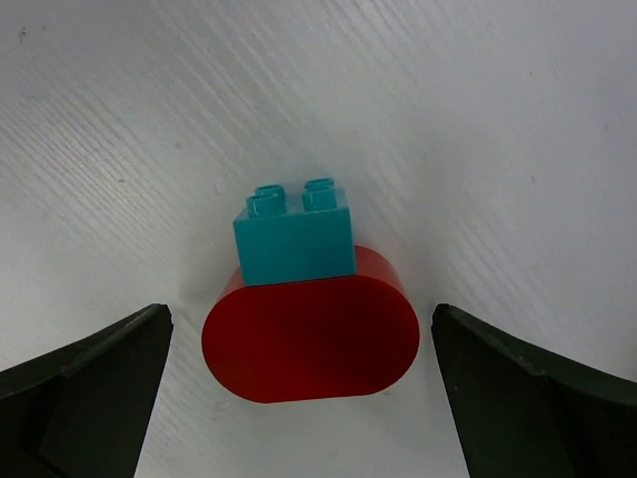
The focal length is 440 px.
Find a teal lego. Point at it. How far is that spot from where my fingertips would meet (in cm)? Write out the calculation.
Where the fingertips would meet: at (298, 314), depth ≈ 14.9 cm
Teal lego: at (294, 237), depth ≈ 11.6 cm
Forward = object depth - fingertip depth = 11.6 - 14.9 = -3.3 cm
Right of the fingertips ≈ -0.1 cm
Down from the fingertips ≈ -2.5 cm
Straight-line distance = √(forward² + right² + down²) = √((-3.3)² + (-0.1)² + (-2.5)²) = 4.1 cm
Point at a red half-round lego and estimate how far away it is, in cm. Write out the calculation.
Location: (338, 337)
Opposite edges: (203, 353), (412, 310)
Apparent size = √((412 - 203)² + (353 - 310)²) = 213 px
Actual size ≈ 6.1 cm
Distance from the camera = focal length × actual size / apparent size = 440 × 6.1 / 213 = 12.6 cm
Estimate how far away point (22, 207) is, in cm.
15.2
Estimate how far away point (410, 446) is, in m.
0.170
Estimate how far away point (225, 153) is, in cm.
14.2
